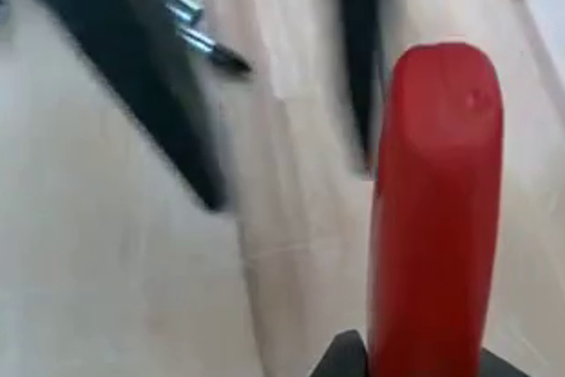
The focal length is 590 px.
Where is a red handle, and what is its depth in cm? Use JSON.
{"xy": [440, 158], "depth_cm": 6.0}
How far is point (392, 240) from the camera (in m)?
0.067
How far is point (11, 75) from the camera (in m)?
0.166
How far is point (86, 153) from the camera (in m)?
0.164
